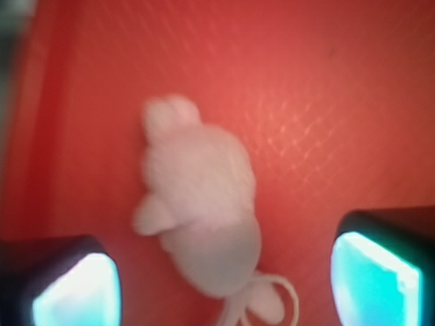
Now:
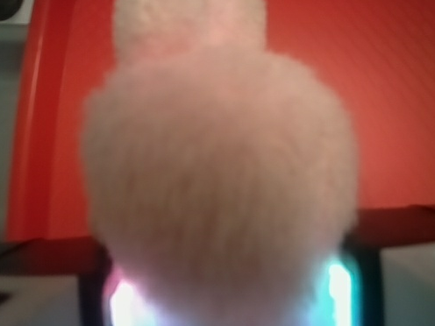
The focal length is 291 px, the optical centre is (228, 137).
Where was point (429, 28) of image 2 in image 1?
out of view
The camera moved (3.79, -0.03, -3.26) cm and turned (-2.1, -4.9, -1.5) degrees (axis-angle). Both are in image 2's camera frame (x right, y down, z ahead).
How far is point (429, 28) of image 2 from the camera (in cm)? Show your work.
Match in image 1: out of view, so can't triangulate
Depth ≈ 16.9 cm
